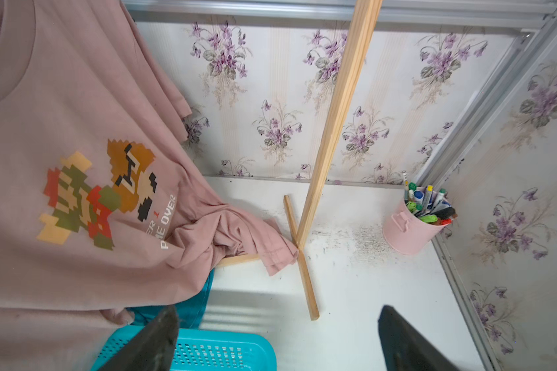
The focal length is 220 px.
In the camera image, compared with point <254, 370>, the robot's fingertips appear higher.
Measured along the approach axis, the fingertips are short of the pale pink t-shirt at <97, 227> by 0.149 m.
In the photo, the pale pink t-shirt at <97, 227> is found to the left of the gripper.
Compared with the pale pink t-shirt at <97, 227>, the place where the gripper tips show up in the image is lower.
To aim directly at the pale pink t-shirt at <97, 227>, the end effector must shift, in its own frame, down.
